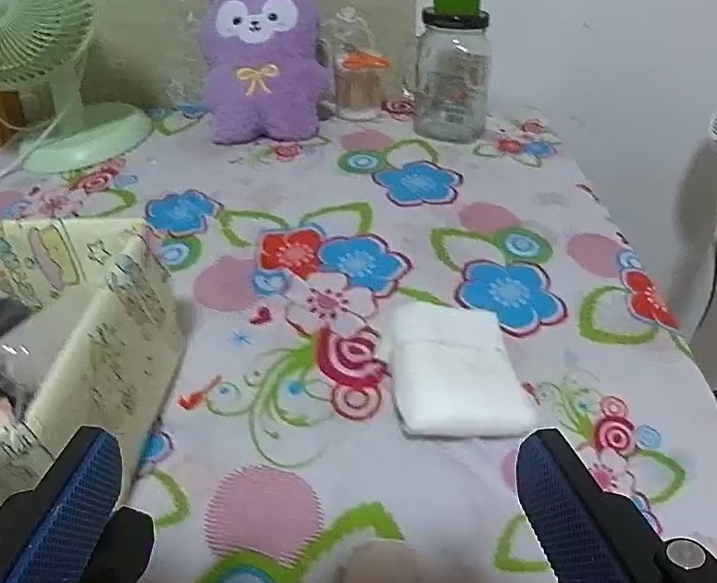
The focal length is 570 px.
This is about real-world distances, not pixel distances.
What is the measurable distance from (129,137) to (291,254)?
0.317 metres

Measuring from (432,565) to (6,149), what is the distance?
708 mm

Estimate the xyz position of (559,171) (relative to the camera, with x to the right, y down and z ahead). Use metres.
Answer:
(0.211, -0.123, 0.561)

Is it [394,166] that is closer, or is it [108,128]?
[394,166]

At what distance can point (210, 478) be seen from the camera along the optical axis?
279 millimetres

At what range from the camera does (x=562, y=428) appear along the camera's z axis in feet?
1.004

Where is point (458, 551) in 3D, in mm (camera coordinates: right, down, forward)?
(49, 123, 249)

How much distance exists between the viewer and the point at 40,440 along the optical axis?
0.183m

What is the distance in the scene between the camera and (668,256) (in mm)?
877

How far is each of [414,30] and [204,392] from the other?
1.792 ft

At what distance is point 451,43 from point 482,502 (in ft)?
1.494

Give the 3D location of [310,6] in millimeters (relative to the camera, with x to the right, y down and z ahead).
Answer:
(-51, -327, 594)

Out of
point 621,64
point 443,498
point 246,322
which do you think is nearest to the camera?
point 443,498

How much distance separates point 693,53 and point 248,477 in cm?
79.3

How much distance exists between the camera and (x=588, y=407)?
1.040 ft

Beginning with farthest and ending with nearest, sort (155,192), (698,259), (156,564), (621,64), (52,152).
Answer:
(698,259) > (621,64) > (52,152) > (155,192) > (156,564)

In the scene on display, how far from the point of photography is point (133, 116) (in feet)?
2.088

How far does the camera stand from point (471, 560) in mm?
245

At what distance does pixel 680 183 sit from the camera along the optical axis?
0.795m

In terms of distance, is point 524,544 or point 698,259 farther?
point 698,259

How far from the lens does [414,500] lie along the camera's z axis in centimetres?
27.2

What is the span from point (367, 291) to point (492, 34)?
1.497 feet

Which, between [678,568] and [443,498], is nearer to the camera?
[678,568]
